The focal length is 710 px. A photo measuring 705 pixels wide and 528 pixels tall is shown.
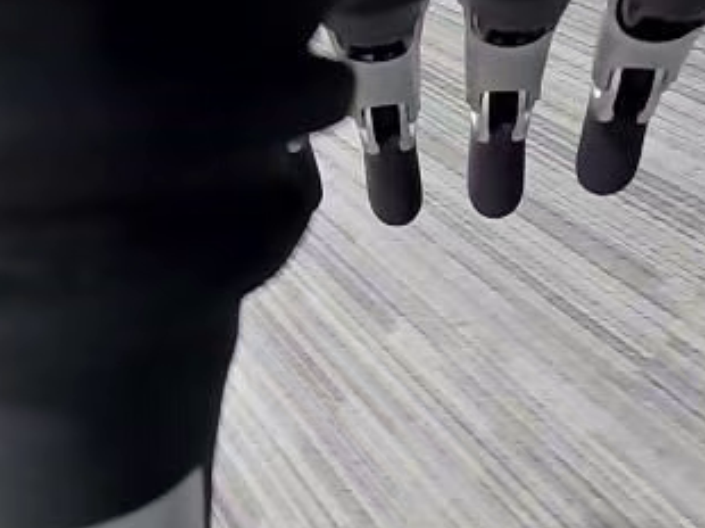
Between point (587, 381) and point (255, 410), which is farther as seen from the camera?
point (255, 410)

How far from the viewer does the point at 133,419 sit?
66mm

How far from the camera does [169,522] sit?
74 mm

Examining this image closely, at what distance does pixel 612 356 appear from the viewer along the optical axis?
628 millimetres

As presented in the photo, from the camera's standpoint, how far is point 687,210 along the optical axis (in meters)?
0.65

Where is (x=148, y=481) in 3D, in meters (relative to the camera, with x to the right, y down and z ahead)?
(-0.020, 0.021, 0.070)

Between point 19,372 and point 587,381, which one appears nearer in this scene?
point 19,372

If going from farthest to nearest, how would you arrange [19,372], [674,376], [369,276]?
[369,276] > [674,376] > [19,372]

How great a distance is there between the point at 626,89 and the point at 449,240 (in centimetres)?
62.9

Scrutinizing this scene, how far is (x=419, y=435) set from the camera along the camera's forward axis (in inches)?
27.58

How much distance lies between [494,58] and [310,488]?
0.67 metres

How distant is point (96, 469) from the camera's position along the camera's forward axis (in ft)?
0.22

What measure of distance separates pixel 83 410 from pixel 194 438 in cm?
1.3

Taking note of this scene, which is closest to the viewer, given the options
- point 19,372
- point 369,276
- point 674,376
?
point 19,372

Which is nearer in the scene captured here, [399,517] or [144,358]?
[144,358]

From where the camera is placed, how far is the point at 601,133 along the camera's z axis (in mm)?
163

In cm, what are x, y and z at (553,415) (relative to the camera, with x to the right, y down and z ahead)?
(18.2, 13.7, 63.5)

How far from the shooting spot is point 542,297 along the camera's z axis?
0.69 meters

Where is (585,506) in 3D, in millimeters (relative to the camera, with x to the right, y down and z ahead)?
(197, 205, 589)

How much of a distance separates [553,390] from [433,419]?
0.12 metres

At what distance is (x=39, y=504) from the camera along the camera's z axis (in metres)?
0.07

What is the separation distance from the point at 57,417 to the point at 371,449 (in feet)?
2.27
